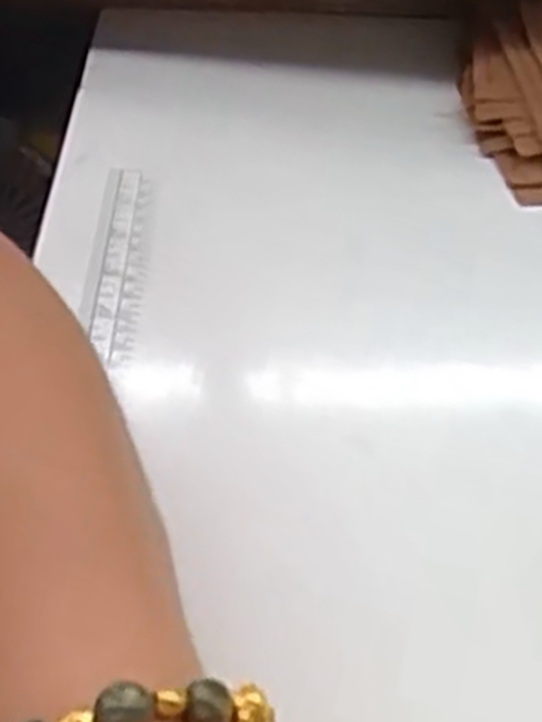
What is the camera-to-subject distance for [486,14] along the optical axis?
561mm

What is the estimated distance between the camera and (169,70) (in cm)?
55.3

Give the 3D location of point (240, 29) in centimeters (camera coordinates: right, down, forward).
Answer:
(-1.9, -20.1, 64.9)

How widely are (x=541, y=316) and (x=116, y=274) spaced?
0.674 ft

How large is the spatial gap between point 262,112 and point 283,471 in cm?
19.0

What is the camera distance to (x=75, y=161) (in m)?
0.505

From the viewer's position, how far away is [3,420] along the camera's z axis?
0.928 feet

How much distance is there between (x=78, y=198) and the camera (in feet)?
1.651

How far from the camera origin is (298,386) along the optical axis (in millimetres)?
582

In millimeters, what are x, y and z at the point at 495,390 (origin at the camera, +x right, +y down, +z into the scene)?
(111, 14, 548)

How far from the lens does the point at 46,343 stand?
308 mm

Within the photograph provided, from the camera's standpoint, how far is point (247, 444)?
0.598 m

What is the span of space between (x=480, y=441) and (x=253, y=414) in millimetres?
119

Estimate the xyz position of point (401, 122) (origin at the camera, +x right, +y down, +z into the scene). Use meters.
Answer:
(0.064, -0.116, 0.528)

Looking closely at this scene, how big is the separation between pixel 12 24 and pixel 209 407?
28.5 cm

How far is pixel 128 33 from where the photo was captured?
24.97 inches
